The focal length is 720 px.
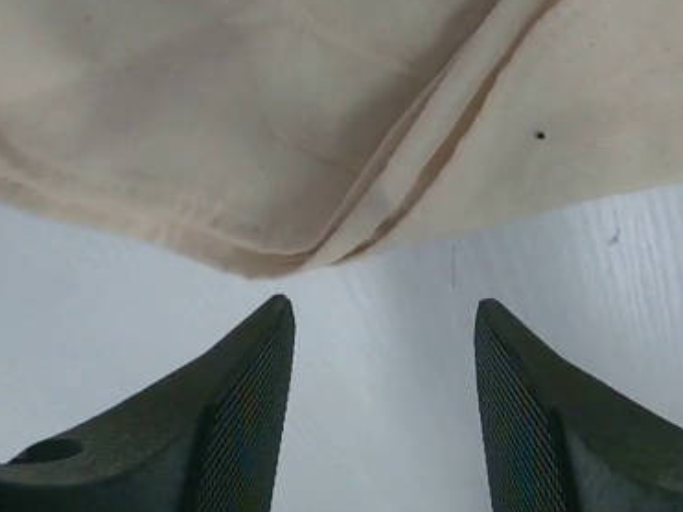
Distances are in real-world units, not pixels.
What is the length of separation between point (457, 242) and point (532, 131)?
0.040m

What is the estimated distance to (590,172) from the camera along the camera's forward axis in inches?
7.68

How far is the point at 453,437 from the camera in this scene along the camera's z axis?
27.4cm

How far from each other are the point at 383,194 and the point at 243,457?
4.03 inches

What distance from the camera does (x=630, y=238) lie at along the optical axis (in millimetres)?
215

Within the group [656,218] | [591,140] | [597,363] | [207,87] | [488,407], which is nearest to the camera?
[488,407]

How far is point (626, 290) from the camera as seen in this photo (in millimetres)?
231

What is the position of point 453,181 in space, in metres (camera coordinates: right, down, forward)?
(0.030, -0.020, 0.191)

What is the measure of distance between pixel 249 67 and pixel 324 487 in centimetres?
18.0

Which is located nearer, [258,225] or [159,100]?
[159,100]

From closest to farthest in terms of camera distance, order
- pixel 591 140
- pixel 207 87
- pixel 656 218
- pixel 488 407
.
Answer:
1. pixel 488 407
2. pixel 207 87
3. pixel 591 140
4. pixel 656 218

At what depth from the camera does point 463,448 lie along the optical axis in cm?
27.9

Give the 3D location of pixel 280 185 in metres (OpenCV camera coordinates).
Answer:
(-0.015, -0.018, 0.185)

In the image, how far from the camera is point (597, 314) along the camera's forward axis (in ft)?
0.776

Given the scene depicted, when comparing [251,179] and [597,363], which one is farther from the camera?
[597,363]

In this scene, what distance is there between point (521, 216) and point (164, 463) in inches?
6.00

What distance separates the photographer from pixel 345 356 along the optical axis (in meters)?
0.233

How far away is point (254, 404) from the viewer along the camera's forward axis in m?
0.108

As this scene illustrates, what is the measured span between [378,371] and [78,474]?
0.605 ft

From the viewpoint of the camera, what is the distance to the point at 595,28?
165 mm

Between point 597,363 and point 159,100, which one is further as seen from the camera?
point 597,363

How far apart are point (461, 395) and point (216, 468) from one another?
0.181 m

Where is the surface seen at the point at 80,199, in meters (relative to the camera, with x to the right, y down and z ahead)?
(-0.064, -0.014, 0.180)
